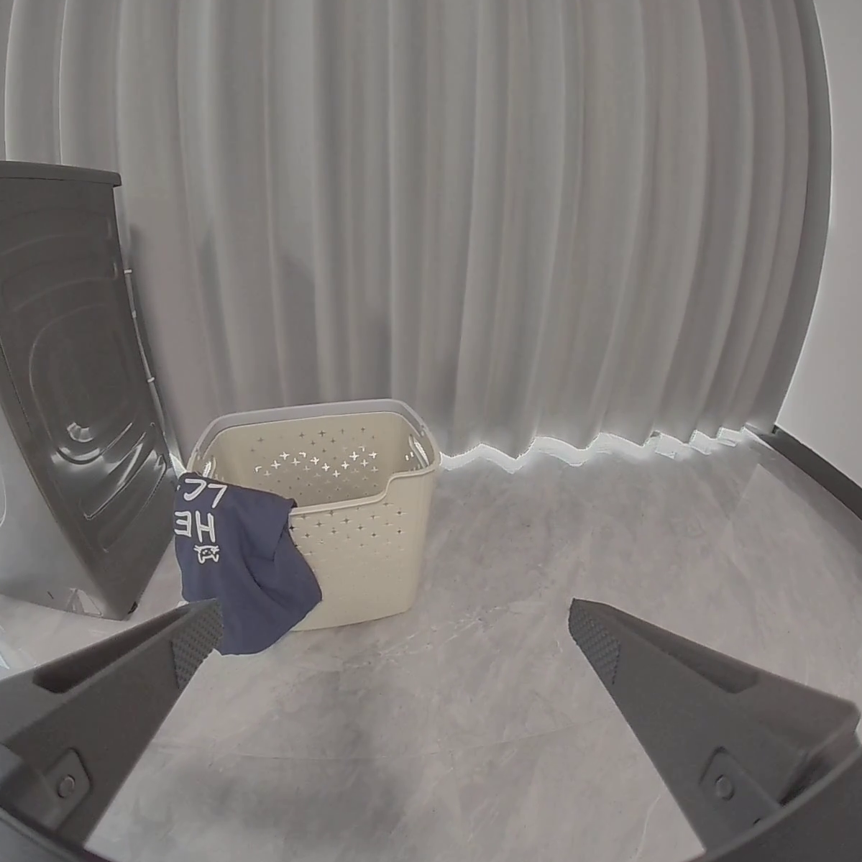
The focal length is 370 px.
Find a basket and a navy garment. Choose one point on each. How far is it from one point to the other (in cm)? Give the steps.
Basket: at (359, 464), depth: about 76.6 cm
Navy garment: at (239, 556), depth: about 44.9 cm
Offset across the image: about 15.8 cm
Depth offset = 76.6 - 44.9 = 31.7 cm
Straight-line distance = sqrt(offset across the image^2 + depth offset^2) = sqrt(15.8^2 + 31.7^2) = 35.4 cm
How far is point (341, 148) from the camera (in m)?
0.73
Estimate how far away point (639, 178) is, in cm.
74.1
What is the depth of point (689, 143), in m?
0.70
